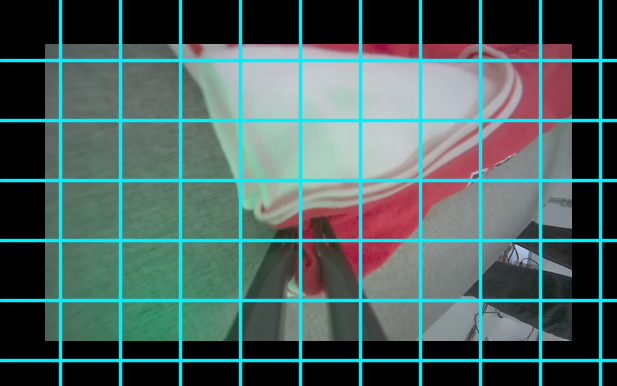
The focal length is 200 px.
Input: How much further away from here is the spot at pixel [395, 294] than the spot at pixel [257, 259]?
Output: 5.1 centimetres.
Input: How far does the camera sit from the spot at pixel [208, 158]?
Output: 7.0 centimetres.
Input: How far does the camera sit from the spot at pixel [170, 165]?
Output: 6.5 centimetres.
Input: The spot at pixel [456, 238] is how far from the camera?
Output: 15.6 centimetres.
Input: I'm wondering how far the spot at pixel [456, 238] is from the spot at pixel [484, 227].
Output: 4.9 centimetres.
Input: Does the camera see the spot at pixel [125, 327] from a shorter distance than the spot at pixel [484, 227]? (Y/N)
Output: Y.
